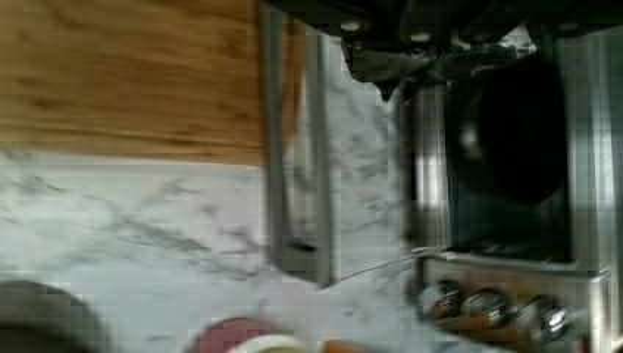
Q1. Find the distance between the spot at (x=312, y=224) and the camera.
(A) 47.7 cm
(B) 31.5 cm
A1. (A)

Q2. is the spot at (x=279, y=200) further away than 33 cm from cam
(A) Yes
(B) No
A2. (A)

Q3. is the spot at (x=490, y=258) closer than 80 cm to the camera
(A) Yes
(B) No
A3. (A)

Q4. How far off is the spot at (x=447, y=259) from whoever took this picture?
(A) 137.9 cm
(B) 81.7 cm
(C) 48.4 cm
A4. (C)

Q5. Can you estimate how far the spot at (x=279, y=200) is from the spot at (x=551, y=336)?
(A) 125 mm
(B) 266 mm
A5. (B)

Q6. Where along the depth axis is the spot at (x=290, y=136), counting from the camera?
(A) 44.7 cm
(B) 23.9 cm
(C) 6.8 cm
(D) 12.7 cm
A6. (A)

